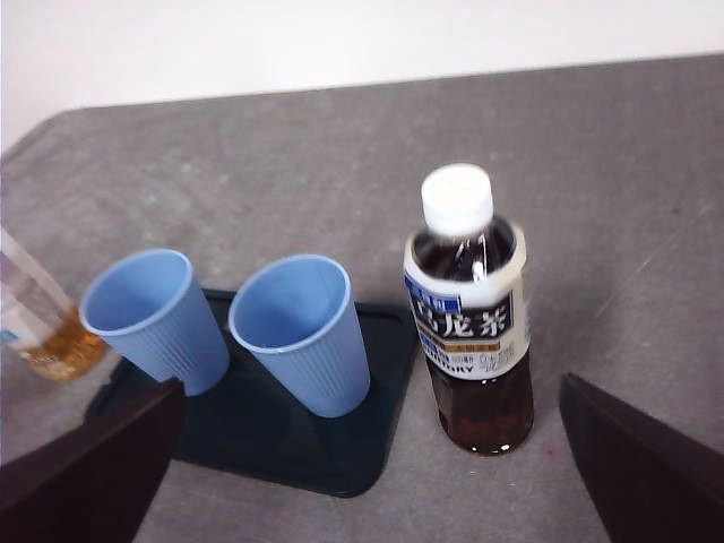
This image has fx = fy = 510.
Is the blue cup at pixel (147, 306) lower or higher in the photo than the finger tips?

Higher.

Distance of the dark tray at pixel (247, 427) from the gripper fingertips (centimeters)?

30.4 centimetres.

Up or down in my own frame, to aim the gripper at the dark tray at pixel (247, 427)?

Down.

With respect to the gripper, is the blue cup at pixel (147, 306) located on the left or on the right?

Left.

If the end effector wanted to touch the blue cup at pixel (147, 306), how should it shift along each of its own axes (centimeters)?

18.2 centimetres left / 10.6 centimetres down / 27.5 centimetres forward.

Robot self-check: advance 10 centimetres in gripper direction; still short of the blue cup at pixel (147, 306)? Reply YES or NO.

YES.

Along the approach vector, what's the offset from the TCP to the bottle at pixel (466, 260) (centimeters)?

11.8 centimetres.

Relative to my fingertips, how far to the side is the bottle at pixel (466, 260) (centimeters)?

4.4 centimetres right.

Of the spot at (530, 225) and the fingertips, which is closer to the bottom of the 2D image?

The fingertips.

